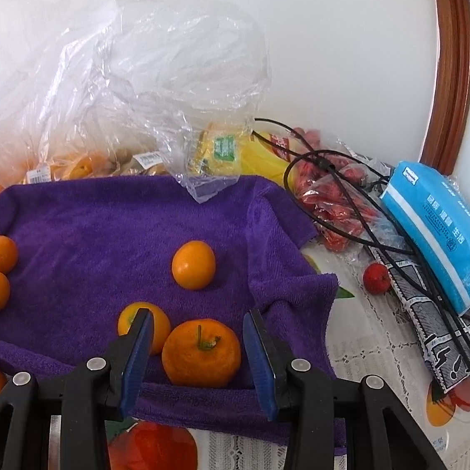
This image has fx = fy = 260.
Reading the scene left to right like a line of text, which comes first, the small orange located at [192, 266] or the small red fruit located at [375, 278]?

the small orange

Split the photo with one vertical cut so the small orange located at [192, 266] and the small red fruit located at [375, 278] land in different parts: is the small red fruit located at [375, 278] in the right or left part?

right

